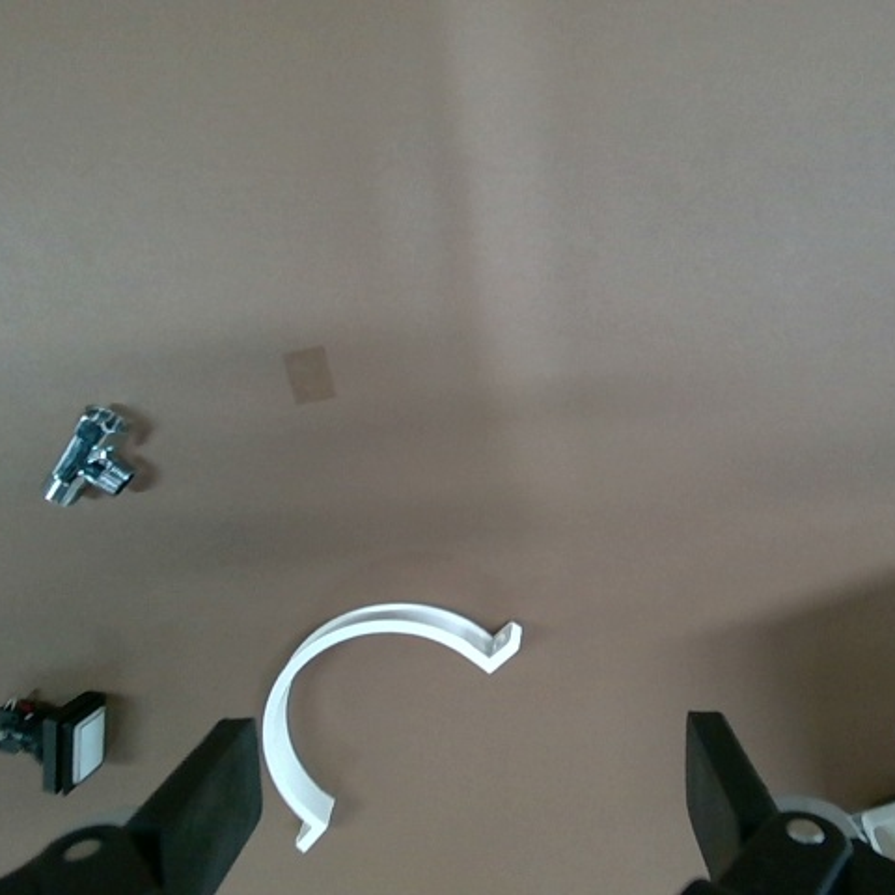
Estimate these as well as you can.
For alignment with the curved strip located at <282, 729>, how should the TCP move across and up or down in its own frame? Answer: Left by 139 millimetres / down by 133 millimetres
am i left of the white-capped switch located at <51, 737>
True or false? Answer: False
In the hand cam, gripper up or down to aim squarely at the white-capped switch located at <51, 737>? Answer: Down
